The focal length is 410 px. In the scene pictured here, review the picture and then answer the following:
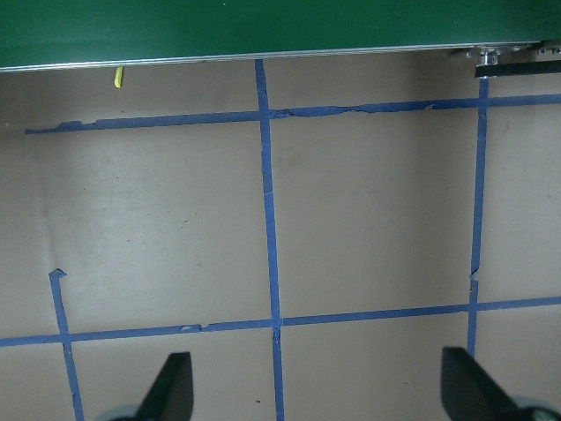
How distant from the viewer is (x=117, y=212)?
1.490ft

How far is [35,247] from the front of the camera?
1.505 ft

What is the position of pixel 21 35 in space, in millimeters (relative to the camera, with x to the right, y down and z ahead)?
(-219, -148, 345)

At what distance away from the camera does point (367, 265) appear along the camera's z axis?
48.0 centimetres

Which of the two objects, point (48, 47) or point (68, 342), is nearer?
point (48, 47)

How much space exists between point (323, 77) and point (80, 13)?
23.3 cm

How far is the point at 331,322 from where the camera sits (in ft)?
1.617

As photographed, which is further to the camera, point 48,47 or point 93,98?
point 93,98

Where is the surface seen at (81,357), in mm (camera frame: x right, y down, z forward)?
(-238, 175, 489)

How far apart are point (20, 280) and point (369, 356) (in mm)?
420

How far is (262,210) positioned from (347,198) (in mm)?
97

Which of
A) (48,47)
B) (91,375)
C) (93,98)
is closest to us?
(48,47)

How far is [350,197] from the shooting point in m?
0.462

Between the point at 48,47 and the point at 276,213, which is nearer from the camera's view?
the point at 48,47

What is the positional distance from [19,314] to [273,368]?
11.99 inches

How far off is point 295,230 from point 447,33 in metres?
0.247

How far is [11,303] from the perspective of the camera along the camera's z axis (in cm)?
47.1

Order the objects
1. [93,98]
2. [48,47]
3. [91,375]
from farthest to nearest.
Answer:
[91,375] → [93,98] → [48,47]

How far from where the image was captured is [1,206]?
44.7cm

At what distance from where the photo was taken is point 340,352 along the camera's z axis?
0.502 meters

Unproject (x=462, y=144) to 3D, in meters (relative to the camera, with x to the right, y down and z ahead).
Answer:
(0.204, -0.074, 0.455)

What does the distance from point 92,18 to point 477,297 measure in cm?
50.4

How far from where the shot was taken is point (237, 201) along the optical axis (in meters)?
0.458
